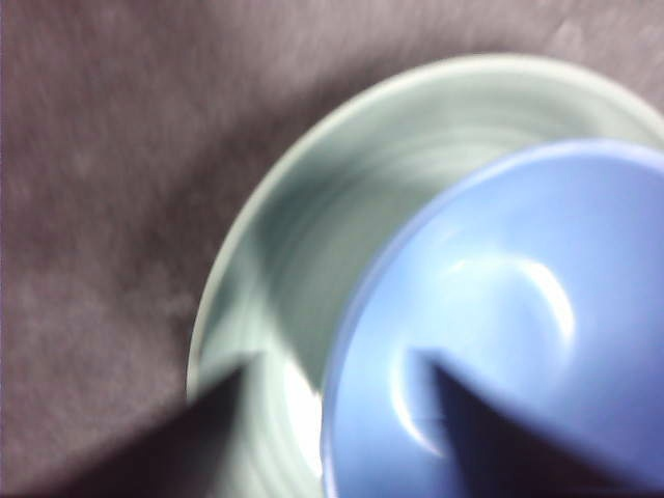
nearer the camera? the bowl at (519, 312) or the spot at (311, 163)
A) the bowl at (519, 312)
B) the spot at (311, 163)
-> B)
depth of the spot at (140, 249)
A) 3.4 in
B) 6.0 in
-> B)
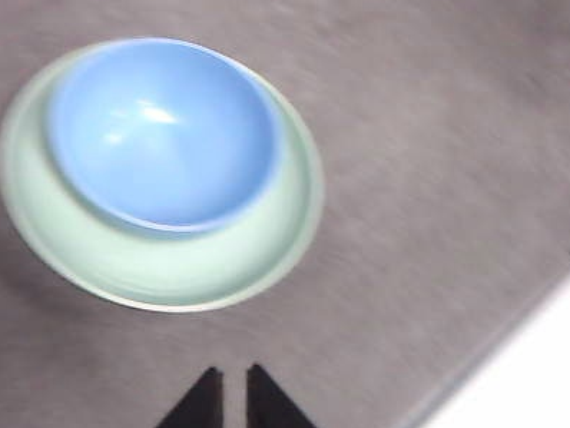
nearer the camera? the spot at (278, 172) or the spot at (205, 361)
A) the spot at (205, 361)
B) the spot at (278, 172)
-> A)
depth of the plate at (182, 279)
A) 4.7 in
B) 28.3 in
C) 8.5 in
D) 15.5 in
-> D)
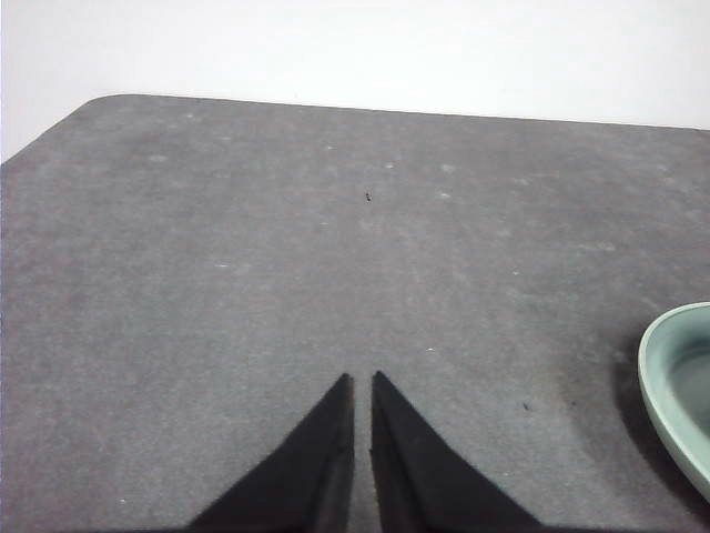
nearer the camera? the spot at (146, 481) or the spot at (327, 251)
A) the spot at (327, 251)
B) the spot at (146, 481)
-> B)
depth of the green plate at (676, 382)
A) 22.0 in
B) 41.4 in
C) 11.7 in
-> C)
